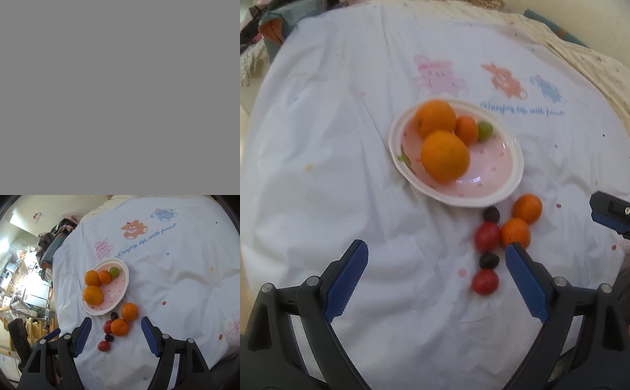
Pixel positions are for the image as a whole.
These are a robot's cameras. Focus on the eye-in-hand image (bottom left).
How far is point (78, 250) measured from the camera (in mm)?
492

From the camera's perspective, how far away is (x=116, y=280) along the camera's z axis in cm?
29.1

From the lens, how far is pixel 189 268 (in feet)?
0.521

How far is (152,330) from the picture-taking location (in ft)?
0.280

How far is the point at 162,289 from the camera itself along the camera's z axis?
0.642ft

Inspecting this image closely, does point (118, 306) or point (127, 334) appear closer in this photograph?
point (127, 334)

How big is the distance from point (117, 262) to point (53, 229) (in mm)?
1379

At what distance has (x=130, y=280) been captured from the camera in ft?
0.837

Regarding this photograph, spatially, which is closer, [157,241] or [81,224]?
[157,241]

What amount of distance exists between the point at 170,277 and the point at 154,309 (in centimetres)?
8.6

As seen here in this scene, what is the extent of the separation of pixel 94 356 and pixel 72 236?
2.787 ft

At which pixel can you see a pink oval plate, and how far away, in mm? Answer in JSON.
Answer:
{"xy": [118, 291], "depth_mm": 271}

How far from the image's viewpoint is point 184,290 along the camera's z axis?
0.163 m

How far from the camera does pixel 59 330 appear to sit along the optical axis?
237mm

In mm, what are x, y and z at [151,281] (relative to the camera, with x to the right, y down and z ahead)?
(87, -32, 216)

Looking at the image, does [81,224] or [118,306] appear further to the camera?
[81,224]

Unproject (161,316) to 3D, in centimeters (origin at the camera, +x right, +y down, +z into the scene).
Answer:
(9.6, 4.6, 17.6)

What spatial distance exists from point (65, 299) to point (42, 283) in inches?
101.05
